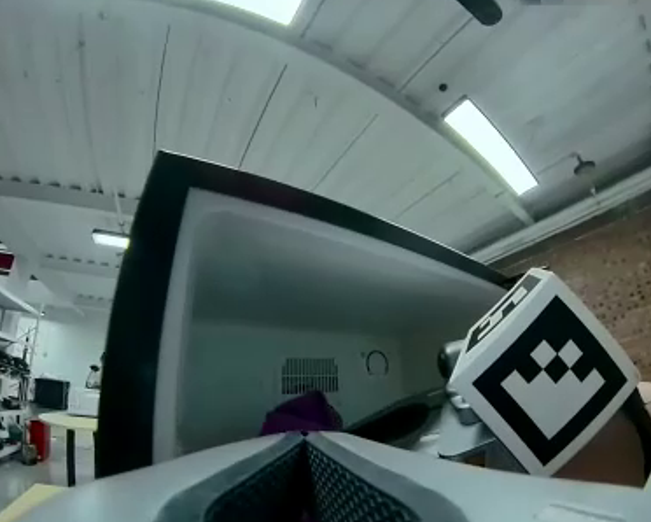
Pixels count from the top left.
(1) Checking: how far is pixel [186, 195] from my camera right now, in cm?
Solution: It's roughly 12.0 cm from the lens.
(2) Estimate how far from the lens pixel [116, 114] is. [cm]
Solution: Somewhere near 148.3 cm.
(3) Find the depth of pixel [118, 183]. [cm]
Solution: 204.5 cm from the camera.
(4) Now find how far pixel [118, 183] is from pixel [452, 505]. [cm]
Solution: Looks like 290.7 cm.
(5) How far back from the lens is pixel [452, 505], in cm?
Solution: Close to 4.5 cm.
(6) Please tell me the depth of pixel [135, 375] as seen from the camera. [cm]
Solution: About 7.7 cm from the camera.
